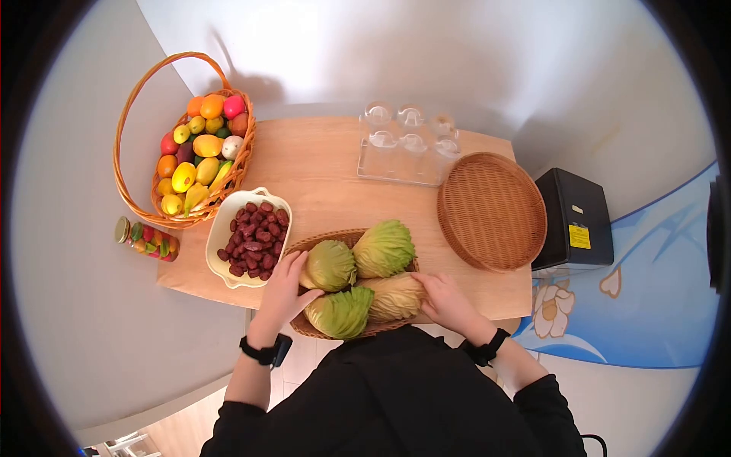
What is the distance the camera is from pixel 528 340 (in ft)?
3.086

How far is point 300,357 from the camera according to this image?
1.235 m

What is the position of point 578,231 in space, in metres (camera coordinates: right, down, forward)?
(0.605, -0.009, 0.470)

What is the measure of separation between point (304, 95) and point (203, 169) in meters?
0.457

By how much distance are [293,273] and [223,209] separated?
0.955 ft

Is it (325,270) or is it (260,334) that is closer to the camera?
(260,334)

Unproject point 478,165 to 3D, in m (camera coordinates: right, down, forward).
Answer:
(0.343, -0.216, 0.649)

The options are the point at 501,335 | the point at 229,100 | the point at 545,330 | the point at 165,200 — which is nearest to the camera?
the point at 501,335

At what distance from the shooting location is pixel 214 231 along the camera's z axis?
0.506 meters

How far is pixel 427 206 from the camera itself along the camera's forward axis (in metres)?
0.621

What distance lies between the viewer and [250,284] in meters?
0.497

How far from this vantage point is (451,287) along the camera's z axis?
407 millimetres

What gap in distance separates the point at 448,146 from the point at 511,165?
0.296m

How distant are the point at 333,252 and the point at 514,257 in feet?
1.654

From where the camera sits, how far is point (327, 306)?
1.302 ft

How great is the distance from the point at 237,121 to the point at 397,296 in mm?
606

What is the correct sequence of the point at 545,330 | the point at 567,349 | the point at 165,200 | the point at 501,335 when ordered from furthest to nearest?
the point at 545,330 → the point at 567,349 → the point at 165,200 → the point at 501,335

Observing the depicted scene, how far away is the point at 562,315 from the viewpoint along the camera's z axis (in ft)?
2.419

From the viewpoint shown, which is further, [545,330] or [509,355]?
[545,330]

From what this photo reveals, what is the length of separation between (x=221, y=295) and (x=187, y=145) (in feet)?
1.489

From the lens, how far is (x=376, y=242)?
1.432 ft

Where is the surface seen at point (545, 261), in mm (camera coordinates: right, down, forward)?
(526, 79, 546)

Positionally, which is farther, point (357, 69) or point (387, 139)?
point (357, 69)
